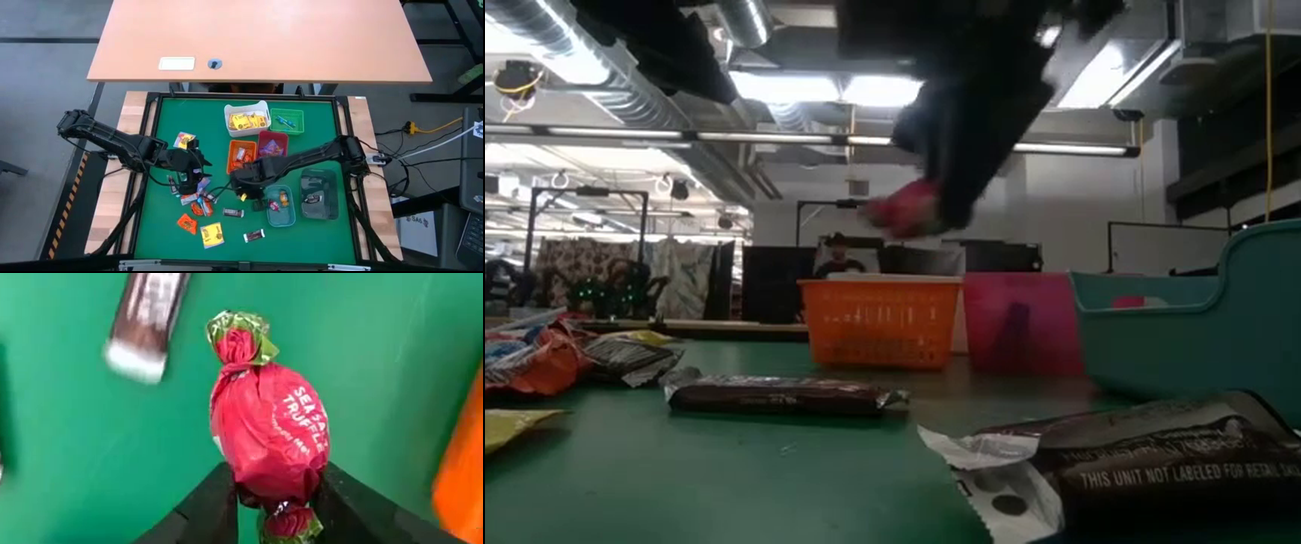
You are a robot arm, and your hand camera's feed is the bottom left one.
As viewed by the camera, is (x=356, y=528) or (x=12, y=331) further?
(x=12, y=331)

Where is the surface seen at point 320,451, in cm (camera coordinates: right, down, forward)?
(2.0, 1.1, 9.4)

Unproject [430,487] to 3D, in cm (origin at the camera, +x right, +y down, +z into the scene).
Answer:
(9.3, 3.9, 18.5)

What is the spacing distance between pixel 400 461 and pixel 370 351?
0.183 feet

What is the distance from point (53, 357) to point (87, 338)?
20mm

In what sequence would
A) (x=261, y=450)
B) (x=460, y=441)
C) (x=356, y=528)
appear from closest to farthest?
(x=356, y=528)
(x=261, y=450)
(x=460, y=441)

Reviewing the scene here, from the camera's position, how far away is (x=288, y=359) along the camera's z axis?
184mm

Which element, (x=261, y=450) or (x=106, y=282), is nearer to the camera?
(x=261, y=450)

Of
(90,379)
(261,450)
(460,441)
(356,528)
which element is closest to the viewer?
(356,528)

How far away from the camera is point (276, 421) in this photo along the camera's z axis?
0.09 m

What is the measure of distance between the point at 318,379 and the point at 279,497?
100 mm

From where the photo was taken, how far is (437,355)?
18.0 centimetres

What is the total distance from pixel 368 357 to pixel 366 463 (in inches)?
2.02

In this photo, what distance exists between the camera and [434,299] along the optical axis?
0.583 feet

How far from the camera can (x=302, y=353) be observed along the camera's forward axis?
0.600 feet

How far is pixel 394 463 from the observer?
18.5cm

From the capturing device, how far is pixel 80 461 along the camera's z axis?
0.19m

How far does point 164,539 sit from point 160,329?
131 millimetres

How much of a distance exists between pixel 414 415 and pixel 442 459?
25 mm

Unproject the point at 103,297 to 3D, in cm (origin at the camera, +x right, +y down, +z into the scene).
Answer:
(-6.8, -5.4, 18.5)

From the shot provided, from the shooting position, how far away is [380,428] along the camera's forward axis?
0.604 feet

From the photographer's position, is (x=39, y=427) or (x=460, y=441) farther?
(x=39, y=427)

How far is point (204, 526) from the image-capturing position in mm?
68
